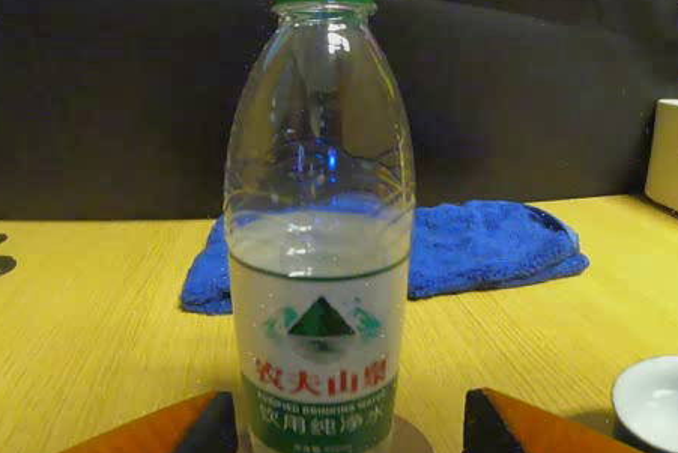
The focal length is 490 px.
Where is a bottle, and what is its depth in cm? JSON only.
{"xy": [316, 149], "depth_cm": 12.9}
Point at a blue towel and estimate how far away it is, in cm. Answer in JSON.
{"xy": [490, 243], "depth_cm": 40.6}
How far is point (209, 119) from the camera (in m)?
0.431
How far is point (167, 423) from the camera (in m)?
0.119
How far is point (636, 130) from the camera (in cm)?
56.9
